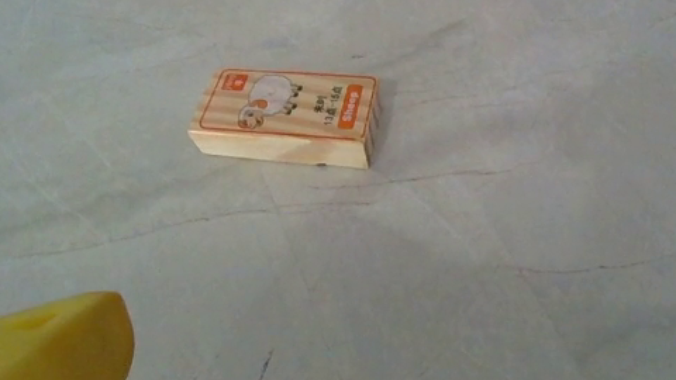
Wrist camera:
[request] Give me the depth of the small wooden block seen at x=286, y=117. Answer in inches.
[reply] 7.0 in
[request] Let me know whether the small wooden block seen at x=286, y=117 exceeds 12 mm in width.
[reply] yes
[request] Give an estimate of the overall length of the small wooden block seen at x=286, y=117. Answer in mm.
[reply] 60 mm
